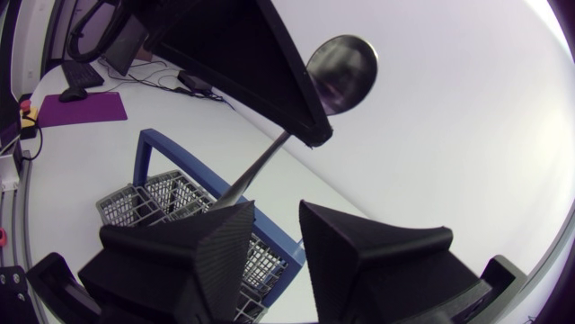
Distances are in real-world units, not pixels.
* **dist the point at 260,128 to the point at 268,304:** 816 mm.
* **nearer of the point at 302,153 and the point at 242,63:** The point at 242,63.
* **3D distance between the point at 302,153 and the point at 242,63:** 752 mm.
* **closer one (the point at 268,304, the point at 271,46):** The point at 271,46.
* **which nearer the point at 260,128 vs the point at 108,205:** The point at 108,205.
